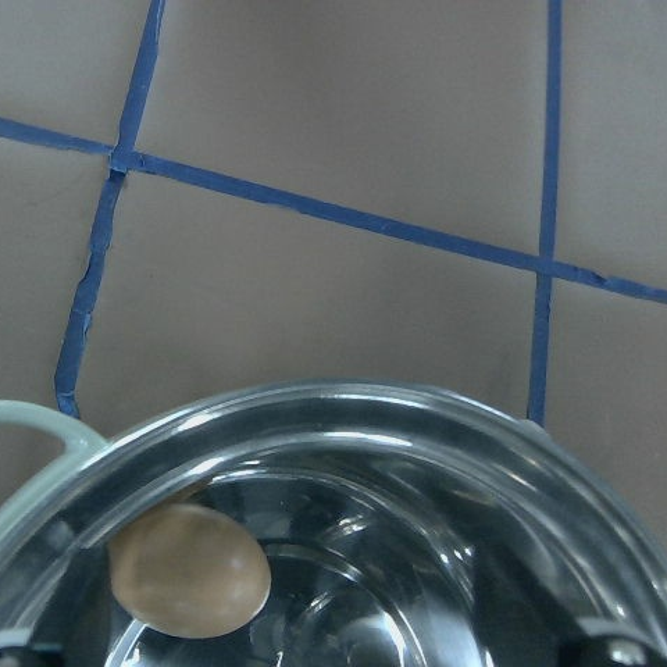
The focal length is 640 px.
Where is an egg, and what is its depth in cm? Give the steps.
Location: (189, 570)
Edges: (189, 503), (189, 637)
Size in pixels = 637 − 503 = 134 px
True size ≈ 4.7 cm
Depth = focal length × true size / size in pixels = 640 × 4.7 / 134 = 22.4 cm
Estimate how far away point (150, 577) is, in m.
0.223
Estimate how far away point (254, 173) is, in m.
0.372
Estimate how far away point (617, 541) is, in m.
0.235
